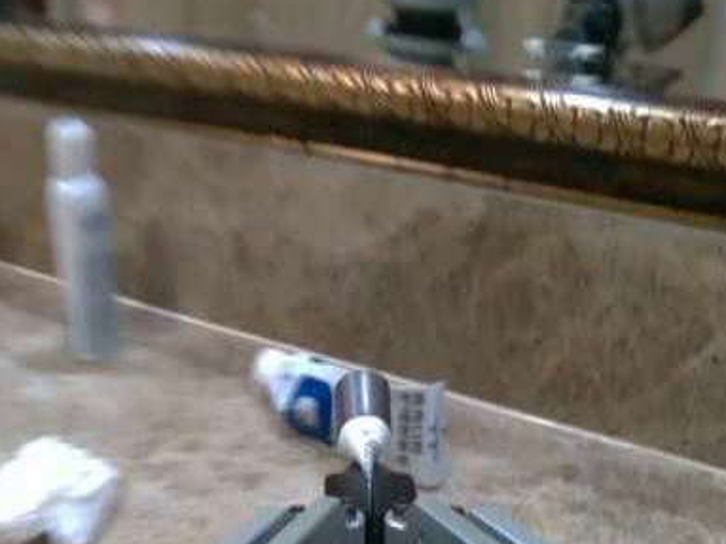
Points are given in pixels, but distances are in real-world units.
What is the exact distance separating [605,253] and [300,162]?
0.214 metres

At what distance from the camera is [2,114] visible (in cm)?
53.9

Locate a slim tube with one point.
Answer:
[364, 433]

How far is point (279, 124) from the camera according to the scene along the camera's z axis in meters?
0.447

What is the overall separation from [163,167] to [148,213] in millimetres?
37

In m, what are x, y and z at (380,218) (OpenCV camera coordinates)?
(0.011, -0.028, 0.446)

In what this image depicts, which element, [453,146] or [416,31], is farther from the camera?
[416,31]

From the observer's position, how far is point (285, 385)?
425 millimetres

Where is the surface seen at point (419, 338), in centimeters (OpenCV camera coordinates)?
(4.1, 3.7, 46.2)

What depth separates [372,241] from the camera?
0.453 m

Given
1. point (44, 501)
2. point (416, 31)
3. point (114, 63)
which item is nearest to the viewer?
point (44, 501)

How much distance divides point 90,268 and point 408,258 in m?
0.238

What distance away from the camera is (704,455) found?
0.415 metres

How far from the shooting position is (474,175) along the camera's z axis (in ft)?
1.353

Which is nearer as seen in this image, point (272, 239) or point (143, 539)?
point (143, 539)

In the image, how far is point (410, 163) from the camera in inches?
16.82

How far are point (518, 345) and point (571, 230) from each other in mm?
73

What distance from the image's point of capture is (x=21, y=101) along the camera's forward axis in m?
0.526
